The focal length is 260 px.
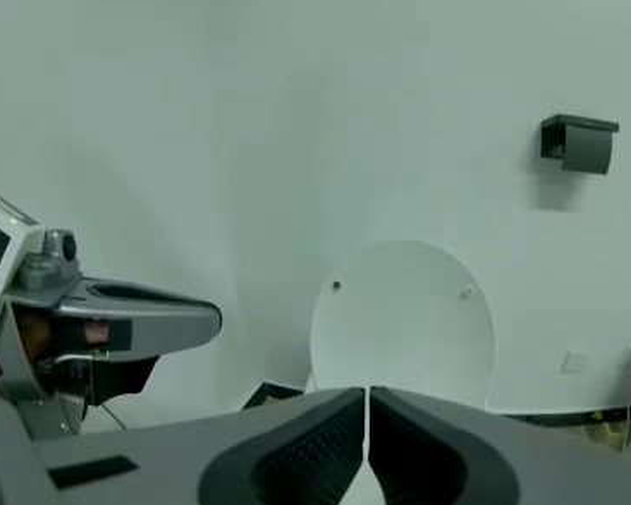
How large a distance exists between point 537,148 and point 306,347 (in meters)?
0.998

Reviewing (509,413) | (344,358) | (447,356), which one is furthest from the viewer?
(509,413)

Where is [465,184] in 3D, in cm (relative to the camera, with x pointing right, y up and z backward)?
(38.4, 18.4, -59.2)

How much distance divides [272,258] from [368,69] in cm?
65.9

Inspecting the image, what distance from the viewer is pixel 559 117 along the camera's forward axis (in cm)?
37.5

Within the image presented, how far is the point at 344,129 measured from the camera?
2.263ft

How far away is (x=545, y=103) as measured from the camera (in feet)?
1.446

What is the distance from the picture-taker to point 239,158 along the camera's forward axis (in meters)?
0.860

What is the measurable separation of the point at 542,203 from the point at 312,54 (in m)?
0.775

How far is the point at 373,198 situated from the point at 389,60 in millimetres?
383

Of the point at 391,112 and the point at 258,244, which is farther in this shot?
the point at 258,244

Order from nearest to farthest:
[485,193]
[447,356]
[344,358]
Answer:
[447,356] → [344,358] → [485,193]

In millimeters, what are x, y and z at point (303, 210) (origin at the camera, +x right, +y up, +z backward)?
(-39, 131, -812)

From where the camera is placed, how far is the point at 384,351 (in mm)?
475

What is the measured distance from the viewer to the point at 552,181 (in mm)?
483

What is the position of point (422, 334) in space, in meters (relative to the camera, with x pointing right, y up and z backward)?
(0.195, -0.155, -0.442)

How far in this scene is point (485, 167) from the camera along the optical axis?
0.557 metres

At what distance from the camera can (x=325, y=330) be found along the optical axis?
0.517m

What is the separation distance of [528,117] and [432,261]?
1.610 ft

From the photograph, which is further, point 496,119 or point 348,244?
point 348,244

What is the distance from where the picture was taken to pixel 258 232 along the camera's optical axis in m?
0.907

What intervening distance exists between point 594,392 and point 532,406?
0.833ft

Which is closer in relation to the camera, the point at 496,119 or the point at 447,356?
the point at 447,356
